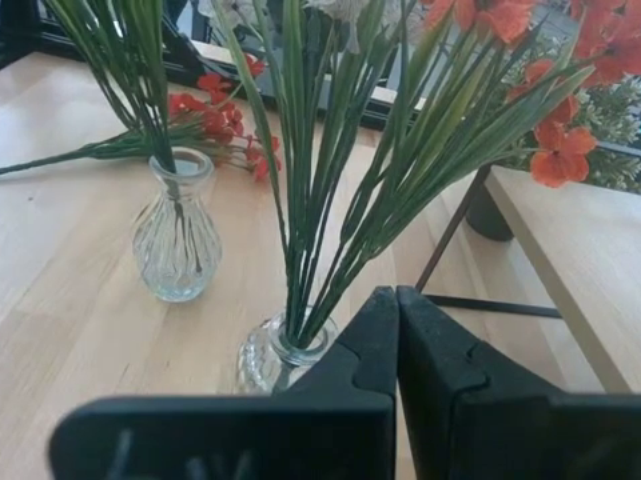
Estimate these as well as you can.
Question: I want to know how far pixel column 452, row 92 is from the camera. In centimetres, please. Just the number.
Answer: 15.8

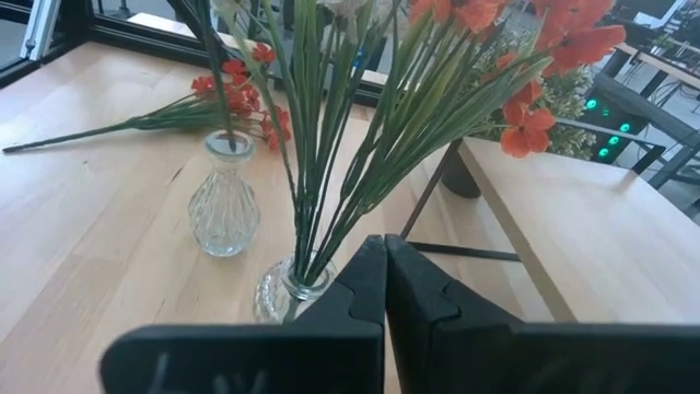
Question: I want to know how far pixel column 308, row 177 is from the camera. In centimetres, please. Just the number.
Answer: 17.3

